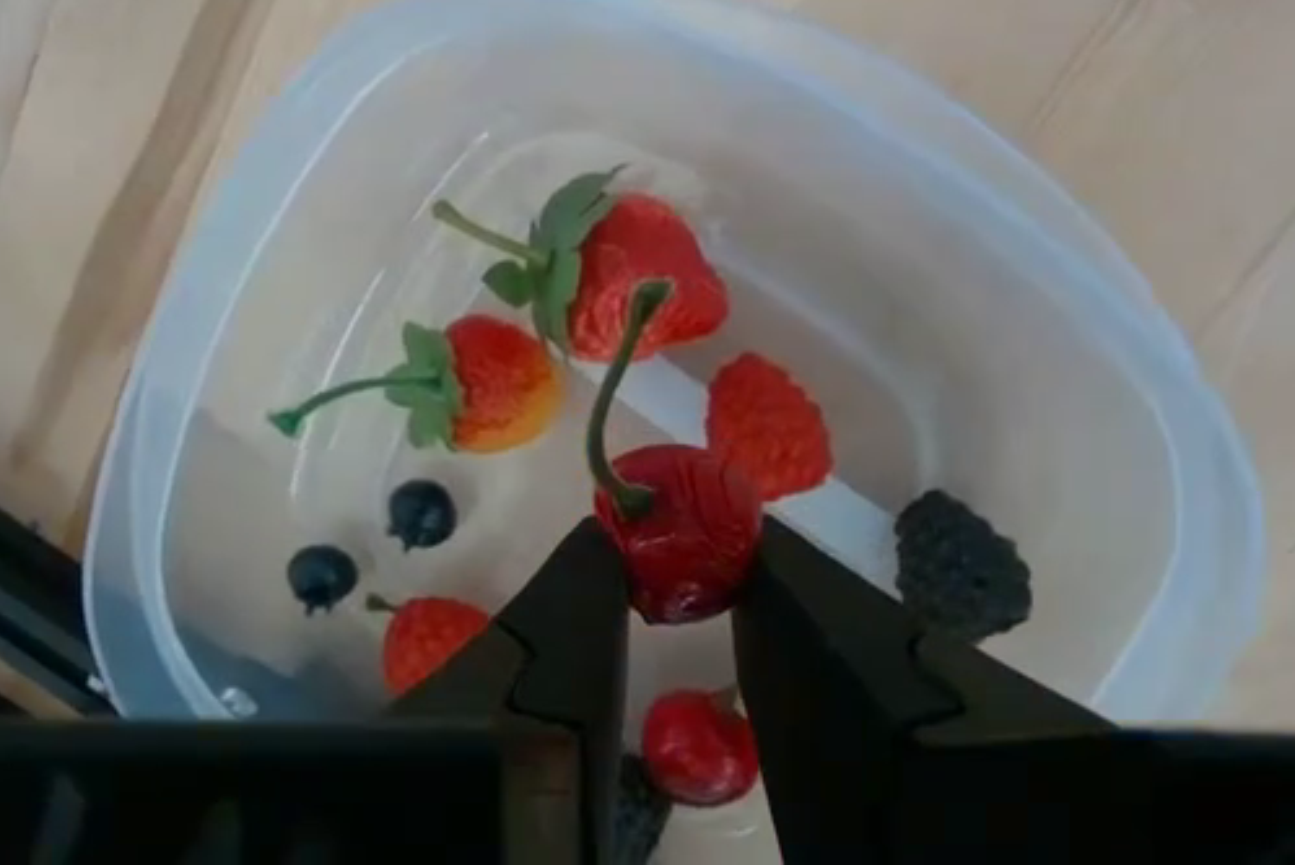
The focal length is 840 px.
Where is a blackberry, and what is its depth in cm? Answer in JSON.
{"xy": [966, 577], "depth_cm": 15.2}
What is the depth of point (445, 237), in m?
0.18
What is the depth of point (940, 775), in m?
0.05
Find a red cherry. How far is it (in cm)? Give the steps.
Pixel: (694, 733)
Edges: (699, 692), (699, 806)
Apparent size = 806 − 692 = 114 px
Real size ≈ 2.3 cm
Distance = focal length × real size ÷ apparent size = 840 × 2.3 ÷ 114 = 16.9 cm
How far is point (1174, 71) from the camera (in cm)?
15.0
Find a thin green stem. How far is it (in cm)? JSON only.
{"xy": [286, 419], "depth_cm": 19.7}
